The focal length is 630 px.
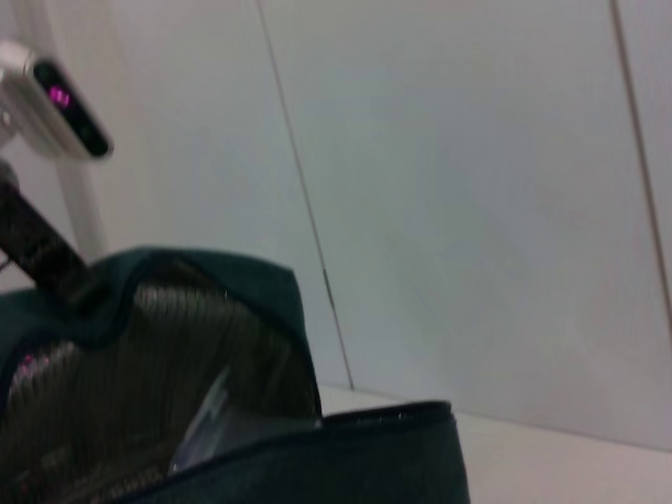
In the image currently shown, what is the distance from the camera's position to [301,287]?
784mm

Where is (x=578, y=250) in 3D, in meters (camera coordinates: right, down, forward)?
(0.184, -0.003, 0.501)

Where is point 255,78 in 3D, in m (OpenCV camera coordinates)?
(-0.100, -0.201, 0.728)

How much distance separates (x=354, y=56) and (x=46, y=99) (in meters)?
0.29

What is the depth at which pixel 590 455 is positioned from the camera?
20.47 inches

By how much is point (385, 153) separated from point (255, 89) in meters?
0.21

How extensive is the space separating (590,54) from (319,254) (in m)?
0.38

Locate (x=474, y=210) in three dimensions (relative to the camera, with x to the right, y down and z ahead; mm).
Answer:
(116, -39, 562)

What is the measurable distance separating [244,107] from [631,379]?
0.51 m

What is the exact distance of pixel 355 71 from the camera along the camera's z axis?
2.008 ft

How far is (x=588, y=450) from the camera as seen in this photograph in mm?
527

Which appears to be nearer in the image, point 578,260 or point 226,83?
point 578,260

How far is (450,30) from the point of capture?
1.716 ft

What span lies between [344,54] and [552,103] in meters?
0.22

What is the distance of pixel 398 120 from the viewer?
0.59m

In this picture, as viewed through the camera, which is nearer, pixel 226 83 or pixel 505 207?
pixel 505 207

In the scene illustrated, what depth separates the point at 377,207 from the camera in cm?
64.6

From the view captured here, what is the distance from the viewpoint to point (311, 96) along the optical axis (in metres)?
0.67

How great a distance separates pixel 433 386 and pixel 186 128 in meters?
0.48

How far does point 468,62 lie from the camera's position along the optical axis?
52.1cm

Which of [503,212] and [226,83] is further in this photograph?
[226,83]
